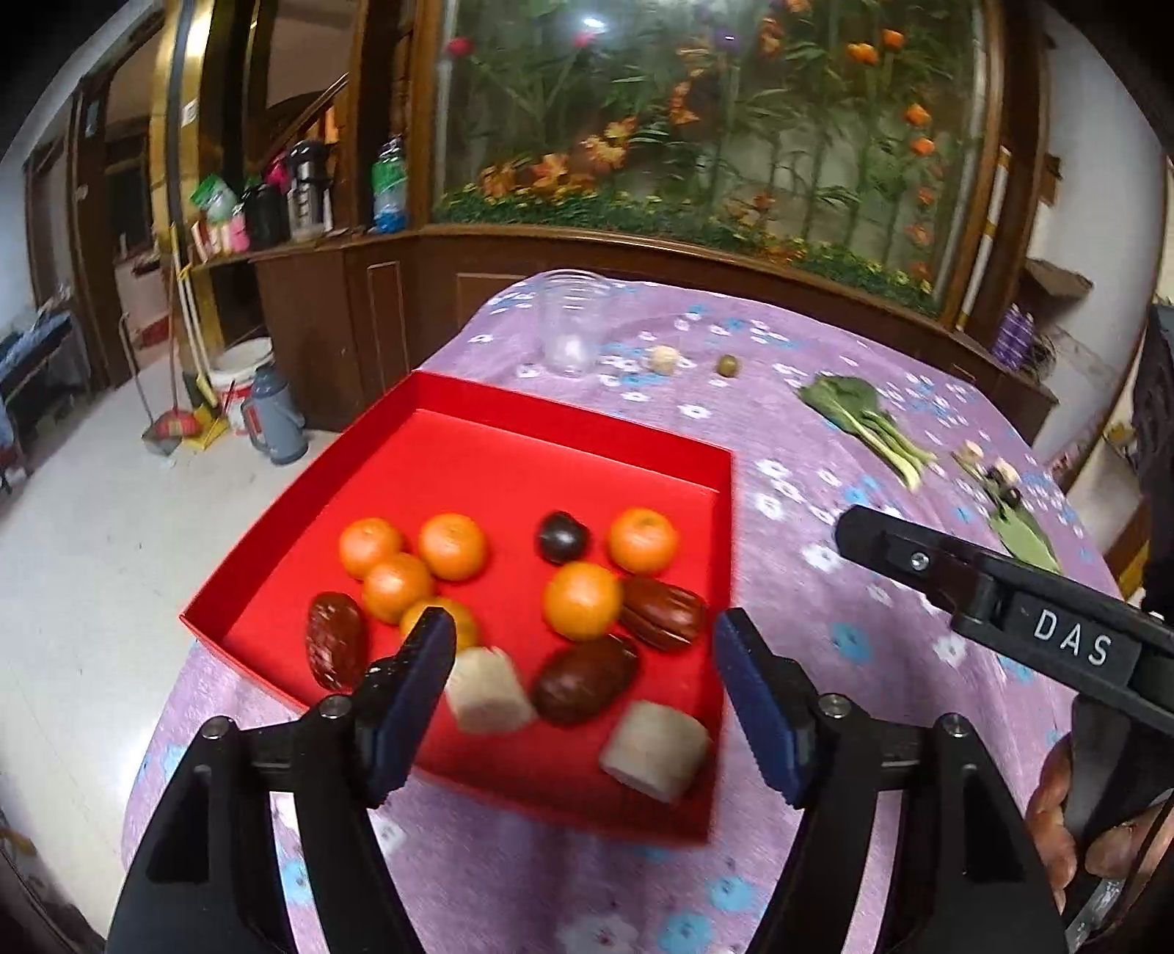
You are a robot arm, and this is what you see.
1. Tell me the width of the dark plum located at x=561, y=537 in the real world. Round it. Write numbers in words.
one inch
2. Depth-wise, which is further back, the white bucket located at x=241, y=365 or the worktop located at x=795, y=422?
the white bucket
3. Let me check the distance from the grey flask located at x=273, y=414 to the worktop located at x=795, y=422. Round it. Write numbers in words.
sixty-one inches
